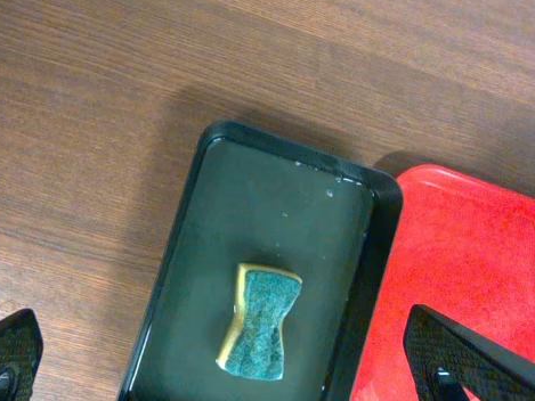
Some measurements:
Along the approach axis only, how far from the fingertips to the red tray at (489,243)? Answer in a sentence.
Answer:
The forward offset of the red tray at (489,243) from the gripper's fingertips along the gripper's axis is 24.7 cm.
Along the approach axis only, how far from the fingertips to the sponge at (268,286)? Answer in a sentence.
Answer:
The forward offset of the sponge at (268,286) from the gripper's fingertips along the gripper's axis is 18.0 cm.
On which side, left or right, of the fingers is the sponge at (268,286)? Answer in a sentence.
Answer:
The side of the gripper that the sponge at (268,286) is on is the right.
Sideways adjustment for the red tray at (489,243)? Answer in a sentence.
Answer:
Lining my fingers up with the red tray at (489,243) takes a sideways move of 27.1 cm to the right.
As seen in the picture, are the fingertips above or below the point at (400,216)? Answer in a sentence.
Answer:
The fingertips appear below the point at (400,216) in the picture.
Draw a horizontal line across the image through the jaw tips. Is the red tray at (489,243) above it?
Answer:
Yes.
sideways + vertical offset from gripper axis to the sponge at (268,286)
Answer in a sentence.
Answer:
The in-plane displacement from the gripper axis to the sponge at (268,286) amounts to 3.7 cm to the right and 13.6 cm down.
